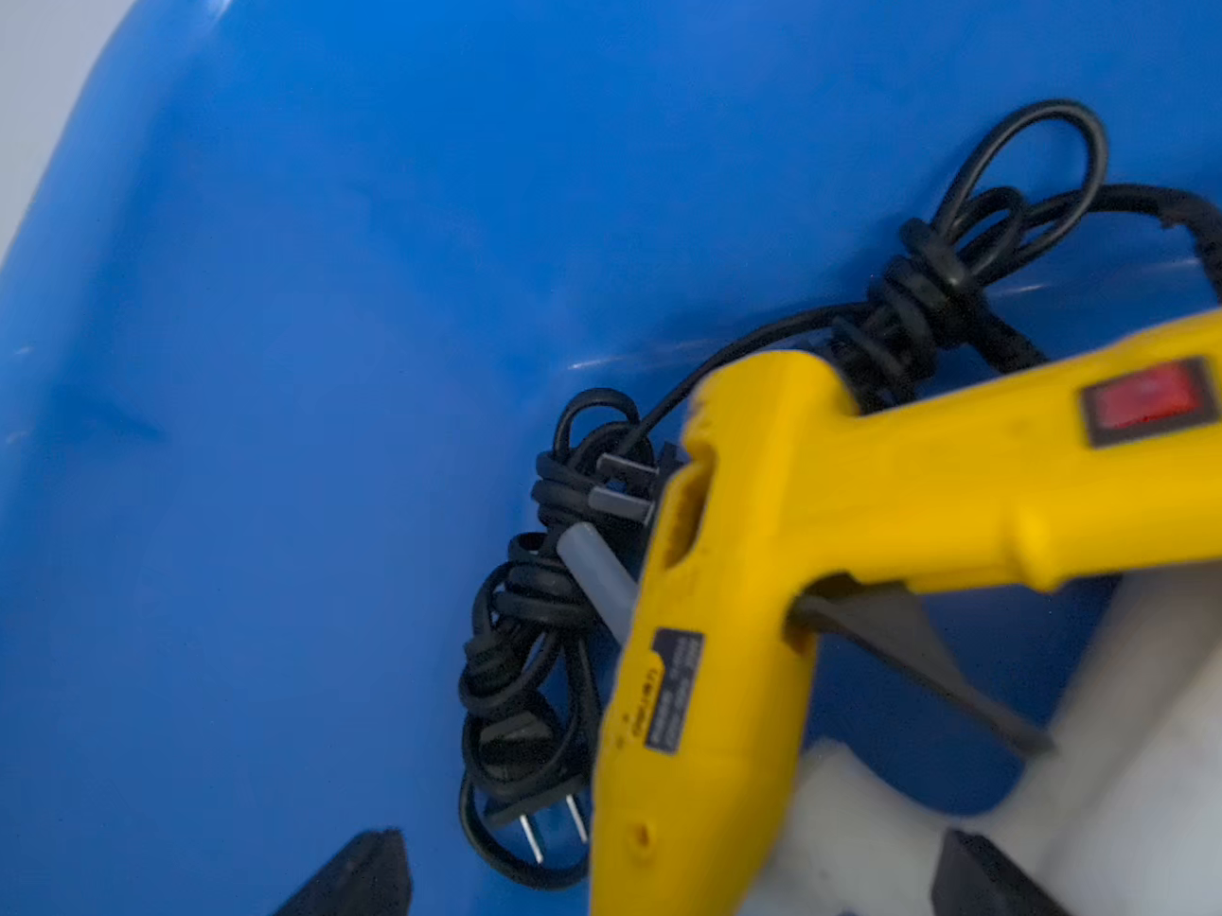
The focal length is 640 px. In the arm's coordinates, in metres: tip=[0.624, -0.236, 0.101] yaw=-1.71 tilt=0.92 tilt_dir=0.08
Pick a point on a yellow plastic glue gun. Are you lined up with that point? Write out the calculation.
Yellow plastic glue gun: at (879, 479)
Going straight down, the gripper lands at: (658, 841)
Gap right in the image ≈ 0.037 m
Gap up in the image ≈ 0.044 m
Image right, in the arm's axes = (cos(yaw), sin(yaw)) = (cos(-1.71), sin(-1.71)) = (-0.139, -0.990)
Image up, in the arm's axes = (-sin(yaw), cos(yaw)) = (0.990, -0.139)
Move = gap right × image right + gap up × image up = 0.037 × (-0.139, -0.990) + 0.044 × (0.990, -0.139) = (0.038, -0.043) m
New position = tip + move = (0.624, -0.236) + (0.038, -0.043) = (0.662, -0.279) m
Distance to move = √(0.038² + (-0.043)²) = 0.057 m
Lined up (within 0.02 m)? 0.057 ≥ 0.02, so no
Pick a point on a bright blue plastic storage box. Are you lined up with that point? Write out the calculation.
Bright blue plastic storage box: at (239, 360)
Going straight down, the gripper lands at: (658, 841)
Gap right in the image ≈ -0.071 m
Gap up in the image ≈ 0.075 m
Image right, in the arm's axes = (cos(yaw), sin(yaw)) = (cos(-1.71), sin(-1.71)) = (-0.139, -0.990)
Image up, in the arm's axes = (-sin(yaw), cos(yaw)) = (0.990, -0.139)
Move = gap right × image right + gap up × image up = -0.071 × (-0.139, -0.990) + 0.075 × (0.990, -0.139) = (0.084, 0.060) m
New position = tip + move = (0.624, -0.236) + (0.084, 0.060) = (0.708, -0.176) m
Distance to move = √(0.084² + 0.060²) = 0.103 m
Lined up (within 0.02 m)? 0.103 ≥ 0.02, so no
